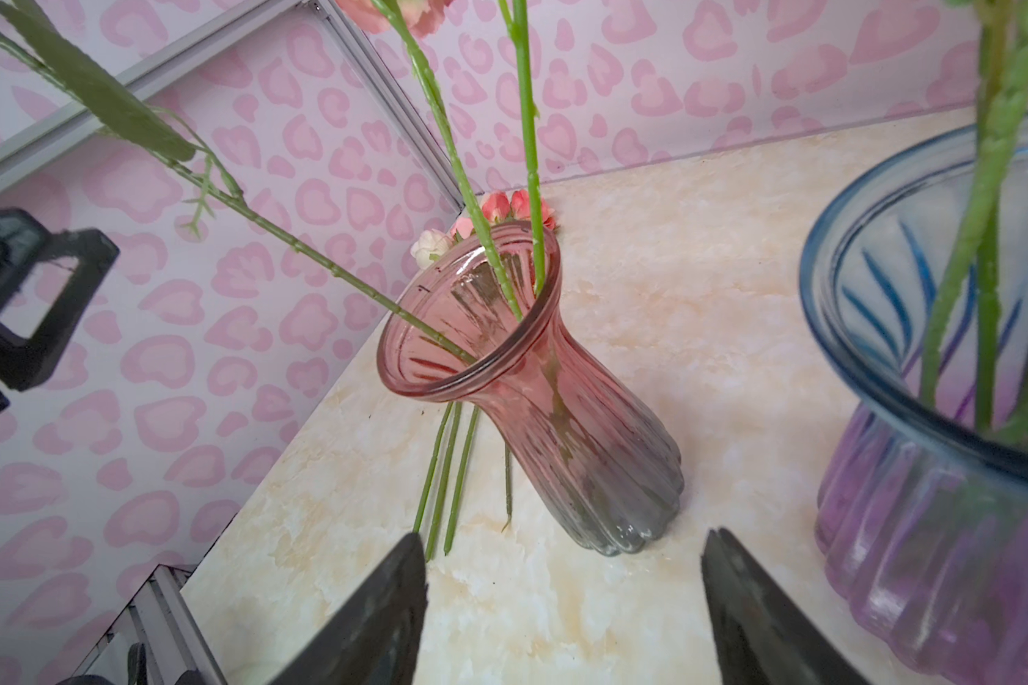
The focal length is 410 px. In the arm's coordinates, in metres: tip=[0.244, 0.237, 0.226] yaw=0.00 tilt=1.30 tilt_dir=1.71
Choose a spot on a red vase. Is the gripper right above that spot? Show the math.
Red vase: at (596, 451)
Spot straight below the gripper: (737, 678)
Gap right in the image ≈ -0.032 m
Gap up in the image ≈ 0.086 m
Image right, in the arm's axes = (cos(yaw), sin(yaw)) = (cos(0.00), sin(0.00)) = (1.000, 0.000)
Image up, in the arm's axes = (-sin(yaw), cos(yaw)) = (0.000, 1.000)
Move = gap right * image right + gap up * image up = -0.032 * (1.000, 0.000) + 0.086 * (0.000, 1.000) = (-0.032, 0.086) m
Goal = tip + move = (0.244, 0.237) + (-0.032, 0.086) = (0.212, 0.323) m
Distance to move = sqrt((-0.032)^2 + 0.086^2) = 0.092 m
Lined up (within 0.02 m)? 0.092 >= 0.02, so no
